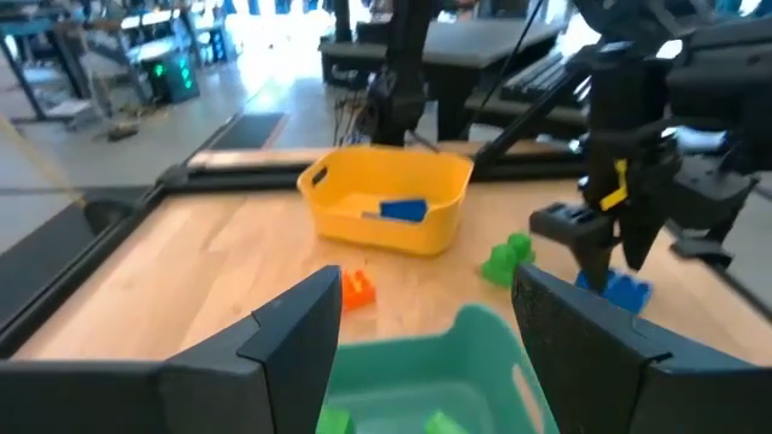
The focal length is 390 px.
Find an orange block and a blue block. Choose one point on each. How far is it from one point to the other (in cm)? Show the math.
Orange block: pixel (357, 285), depth ≈ 40.7 cm
Blue block: pixel (629, 291), depth ≈ 38.3 cm
Gap across the image ≈ 27.0 cm
Depth gap = 40.7 − 38.3 = 2.4 cm
Distance = √(gap across the image² + depth gap²) = √(27.0² + 2.4²) = 27.1 cm
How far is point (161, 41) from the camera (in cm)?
429.7
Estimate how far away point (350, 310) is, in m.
0.403
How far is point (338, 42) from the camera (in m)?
0.965
